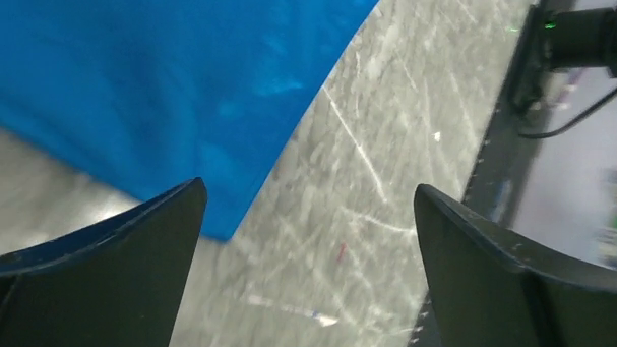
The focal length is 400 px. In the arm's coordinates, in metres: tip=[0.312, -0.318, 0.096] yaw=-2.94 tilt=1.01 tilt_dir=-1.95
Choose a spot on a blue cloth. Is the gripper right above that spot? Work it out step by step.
Blue cloth: pixel (175, 30)
Where the gripper would land: (208, 165)
Error right in the picture ≈ -0.017 m
Error up in the picture ≈ 0.070 m
Picture right, in the arm's axes = (cos(yaw), sin(yaw)) = (cos(-2.94), sin(-2.94)) = (-0.980, -0.200)
Picture up, in the arm's axes = (-sin(yaw), cos(yaw)) = (0.200, -0.980)
Move = error right * picture right + error up * picture up = -0.017 * (-0.980, -0.200) + 0.070 * (0.200, -0.980) = (0.031, -0.065) m
New position = tip + move = (0.312, -0.318) + (0.031, -0.065) = (0.343, -0.383) m
Length of the move = sqrt(0.031^2 + (-0.065)^2) = 0.072 m
Lined up (within 0.02 m)? 0.072 >= 0.02, so no
